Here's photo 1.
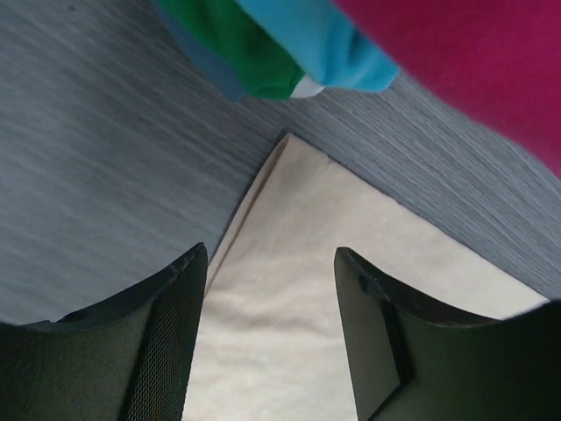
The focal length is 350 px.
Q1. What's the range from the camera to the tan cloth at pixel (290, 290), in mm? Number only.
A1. 204

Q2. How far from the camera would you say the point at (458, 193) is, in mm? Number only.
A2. 206

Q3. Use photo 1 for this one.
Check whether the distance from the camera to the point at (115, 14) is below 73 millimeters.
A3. no

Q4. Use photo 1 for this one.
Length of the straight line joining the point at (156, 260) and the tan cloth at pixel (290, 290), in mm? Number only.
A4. 78

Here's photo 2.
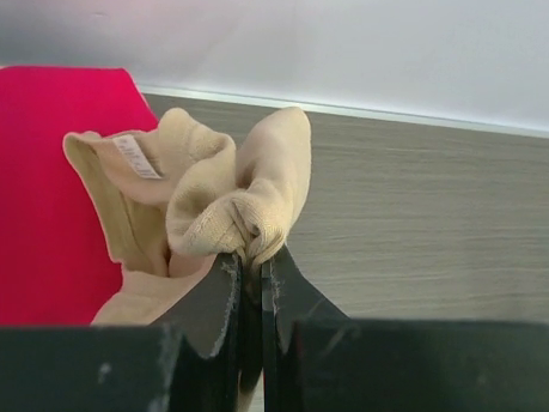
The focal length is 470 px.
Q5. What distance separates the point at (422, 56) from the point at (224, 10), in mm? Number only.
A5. 232

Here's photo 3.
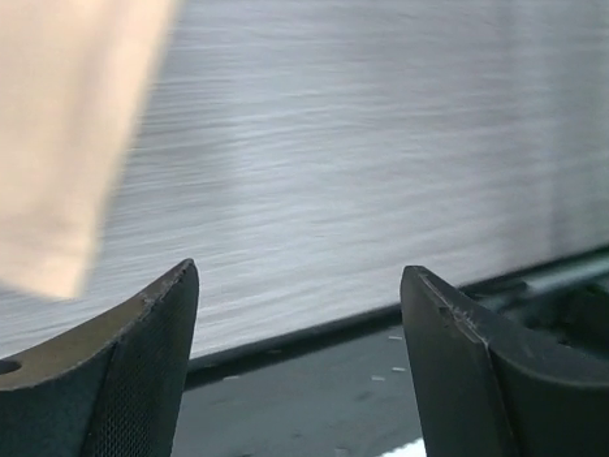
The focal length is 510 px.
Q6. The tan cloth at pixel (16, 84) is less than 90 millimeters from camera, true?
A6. no

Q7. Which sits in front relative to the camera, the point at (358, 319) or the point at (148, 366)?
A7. point at (148, 366)

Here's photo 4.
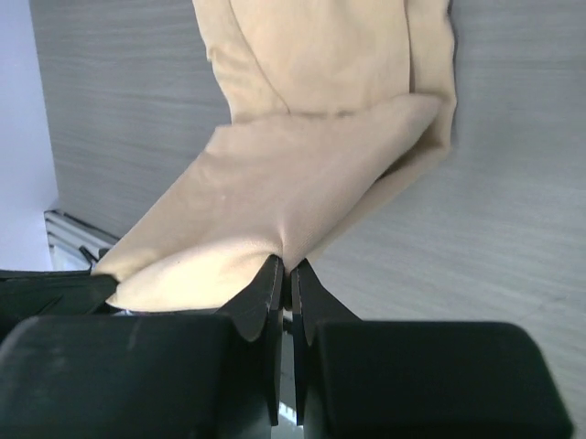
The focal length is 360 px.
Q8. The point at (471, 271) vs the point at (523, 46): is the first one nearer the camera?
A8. no

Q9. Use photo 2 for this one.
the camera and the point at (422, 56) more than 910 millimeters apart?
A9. no

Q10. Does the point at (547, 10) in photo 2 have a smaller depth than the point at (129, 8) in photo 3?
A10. no

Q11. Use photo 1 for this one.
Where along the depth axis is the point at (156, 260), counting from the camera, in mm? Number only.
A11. 182

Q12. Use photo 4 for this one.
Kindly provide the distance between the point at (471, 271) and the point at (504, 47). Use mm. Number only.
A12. 167

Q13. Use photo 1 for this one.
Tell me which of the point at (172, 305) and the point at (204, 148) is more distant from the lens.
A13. point at (204, 148)

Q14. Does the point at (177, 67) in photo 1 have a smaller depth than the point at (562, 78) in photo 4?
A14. yes

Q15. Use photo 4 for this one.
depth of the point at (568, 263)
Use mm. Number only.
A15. 251

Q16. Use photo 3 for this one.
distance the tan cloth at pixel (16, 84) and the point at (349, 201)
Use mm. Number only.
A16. 190

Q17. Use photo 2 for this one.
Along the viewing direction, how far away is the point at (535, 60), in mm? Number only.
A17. 533

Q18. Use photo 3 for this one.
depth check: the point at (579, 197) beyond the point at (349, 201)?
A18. yes

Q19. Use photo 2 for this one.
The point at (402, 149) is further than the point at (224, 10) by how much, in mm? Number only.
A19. 211

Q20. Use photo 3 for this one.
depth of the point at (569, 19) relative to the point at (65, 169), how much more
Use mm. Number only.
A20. 108

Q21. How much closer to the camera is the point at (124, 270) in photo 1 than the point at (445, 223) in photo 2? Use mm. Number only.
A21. 444

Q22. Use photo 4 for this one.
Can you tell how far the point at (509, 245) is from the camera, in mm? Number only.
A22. 270

